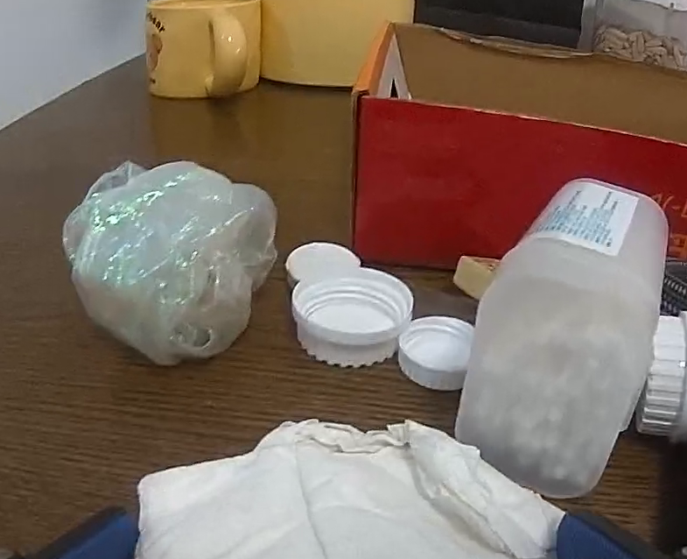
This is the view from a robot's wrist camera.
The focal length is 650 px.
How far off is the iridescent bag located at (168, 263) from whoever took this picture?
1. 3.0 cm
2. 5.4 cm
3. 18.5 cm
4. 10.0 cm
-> 3
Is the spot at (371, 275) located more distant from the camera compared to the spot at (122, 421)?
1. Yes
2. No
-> 1
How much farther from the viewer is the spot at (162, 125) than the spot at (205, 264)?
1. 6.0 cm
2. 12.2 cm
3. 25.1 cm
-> 3
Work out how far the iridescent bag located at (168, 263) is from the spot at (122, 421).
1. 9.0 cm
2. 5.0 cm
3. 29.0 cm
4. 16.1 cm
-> 2
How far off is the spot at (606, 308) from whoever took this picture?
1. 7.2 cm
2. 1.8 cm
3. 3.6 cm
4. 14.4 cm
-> 4
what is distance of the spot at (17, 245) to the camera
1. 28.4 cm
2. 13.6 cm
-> 1
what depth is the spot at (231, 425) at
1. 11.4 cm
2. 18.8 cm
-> 2
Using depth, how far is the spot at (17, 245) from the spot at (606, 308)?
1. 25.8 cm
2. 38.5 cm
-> 1
